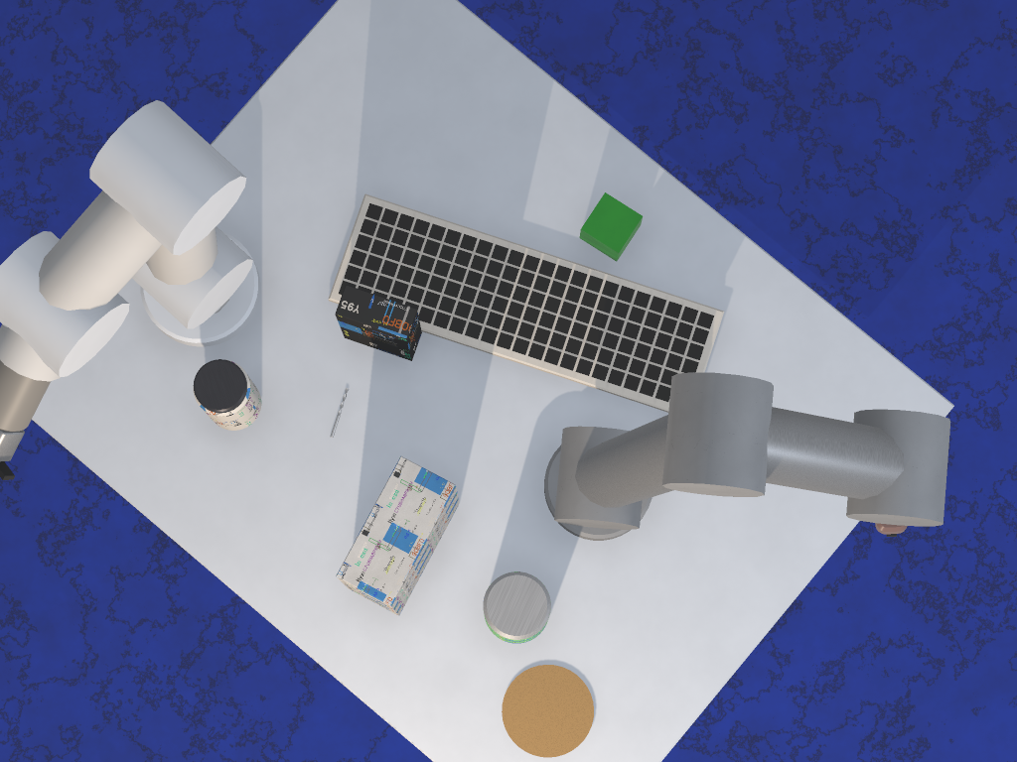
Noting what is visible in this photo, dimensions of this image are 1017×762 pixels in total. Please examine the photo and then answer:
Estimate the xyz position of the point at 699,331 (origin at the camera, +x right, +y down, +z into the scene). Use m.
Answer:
(0.218, -0.056, 2.866)

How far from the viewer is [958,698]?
12.041ft

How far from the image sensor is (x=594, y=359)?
2863 mm

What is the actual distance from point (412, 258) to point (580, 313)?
0.662ft

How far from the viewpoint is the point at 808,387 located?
2874mm

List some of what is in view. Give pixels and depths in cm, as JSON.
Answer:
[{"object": "jar", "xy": [226, 394], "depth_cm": 271.9}, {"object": "coaster", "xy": [547, 710], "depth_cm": 281.8}]

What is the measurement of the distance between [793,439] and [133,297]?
91.1 centimetres

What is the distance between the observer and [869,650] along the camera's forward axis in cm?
368.0

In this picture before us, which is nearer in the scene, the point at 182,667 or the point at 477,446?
the point at 477,446

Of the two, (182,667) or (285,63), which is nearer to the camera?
(285,63)

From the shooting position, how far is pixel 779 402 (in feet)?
9.422

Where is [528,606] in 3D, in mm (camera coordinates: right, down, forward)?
(22, 245, 2729)

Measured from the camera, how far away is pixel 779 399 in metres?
2.872

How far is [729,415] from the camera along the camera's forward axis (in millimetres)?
2264

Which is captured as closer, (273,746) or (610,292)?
(610,292)

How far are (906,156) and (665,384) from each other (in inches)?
42.19

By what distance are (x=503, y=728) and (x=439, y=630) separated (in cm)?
13.1

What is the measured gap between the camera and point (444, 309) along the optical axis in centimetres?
287.0
